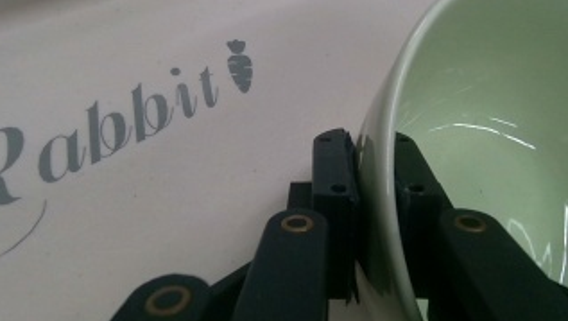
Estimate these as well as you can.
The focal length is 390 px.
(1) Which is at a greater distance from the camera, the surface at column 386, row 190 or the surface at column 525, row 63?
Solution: That would be the surface at column 525, row 63.
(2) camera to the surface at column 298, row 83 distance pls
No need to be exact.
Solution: That's 14 cm.
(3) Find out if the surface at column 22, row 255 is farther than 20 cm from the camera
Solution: No.
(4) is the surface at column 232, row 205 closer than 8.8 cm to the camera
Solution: No.
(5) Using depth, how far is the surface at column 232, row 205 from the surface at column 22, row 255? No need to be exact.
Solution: My estimate is 5 cm.
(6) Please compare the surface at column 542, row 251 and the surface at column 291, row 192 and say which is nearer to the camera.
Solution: The surface at column 291, row 192 is the nearer one.
